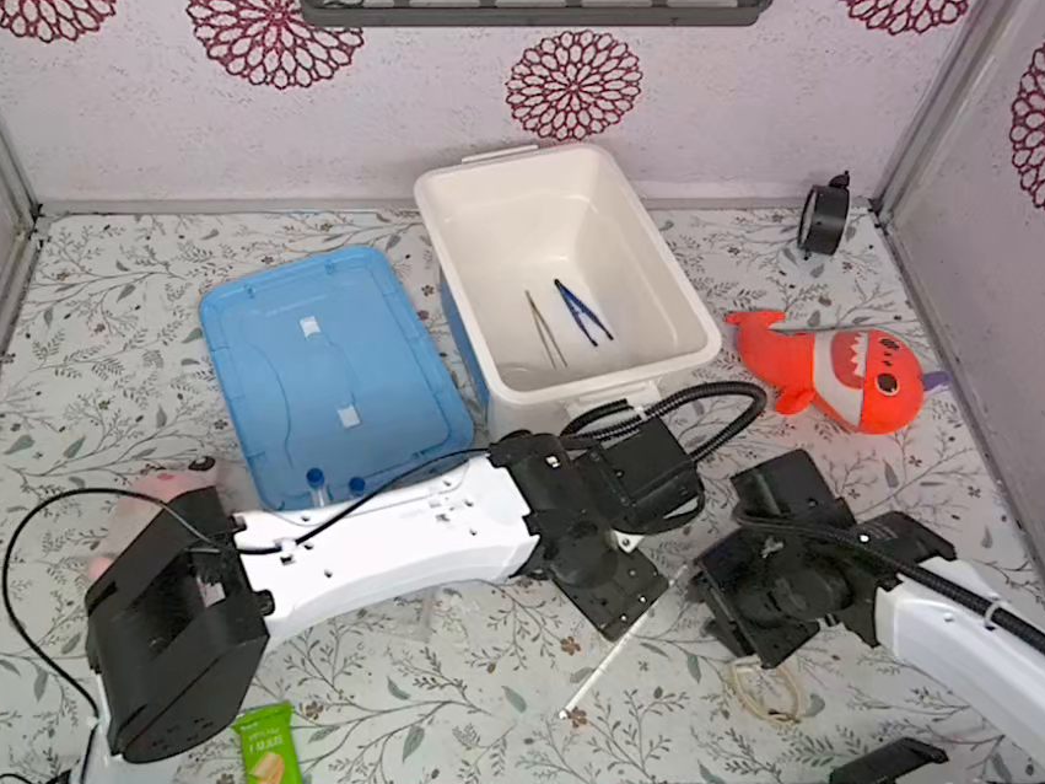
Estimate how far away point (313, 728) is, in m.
0.823
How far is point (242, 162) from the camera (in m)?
1.229
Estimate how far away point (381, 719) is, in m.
0.829
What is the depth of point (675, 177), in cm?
126.4
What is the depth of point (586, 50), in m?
1.115
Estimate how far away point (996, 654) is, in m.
0.517
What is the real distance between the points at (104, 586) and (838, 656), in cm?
69.4
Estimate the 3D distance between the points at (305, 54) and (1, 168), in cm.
43.7
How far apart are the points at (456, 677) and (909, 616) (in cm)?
42.1
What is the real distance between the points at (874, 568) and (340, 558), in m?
0.353
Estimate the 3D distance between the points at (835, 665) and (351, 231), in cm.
73.9
